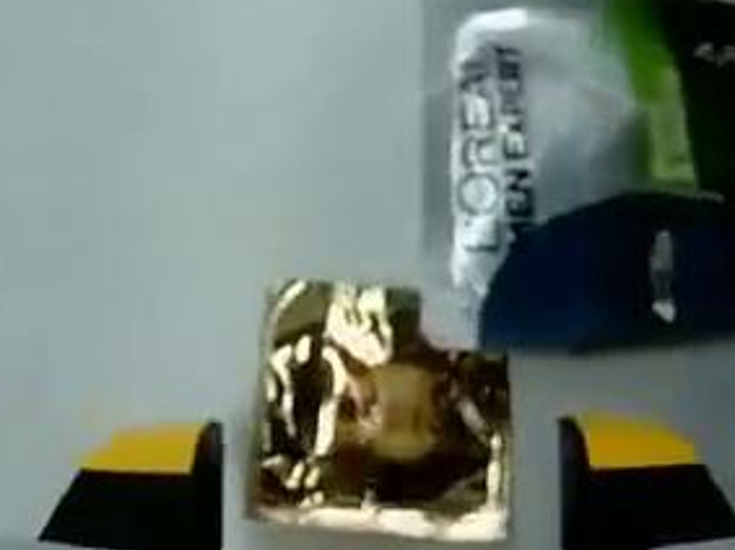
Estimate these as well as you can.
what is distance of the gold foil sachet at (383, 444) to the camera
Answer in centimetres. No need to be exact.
About 13 cm.
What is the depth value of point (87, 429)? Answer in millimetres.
About 138 mm.
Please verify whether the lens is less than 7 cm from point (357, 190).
No.
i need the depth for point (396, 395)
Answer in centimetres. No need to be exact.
About 13 cm.
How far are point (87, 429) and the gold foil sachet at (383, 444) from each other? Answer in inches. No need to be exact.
About 3 in.
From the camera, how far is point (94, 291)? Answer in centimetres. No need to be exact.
About 15 cm.
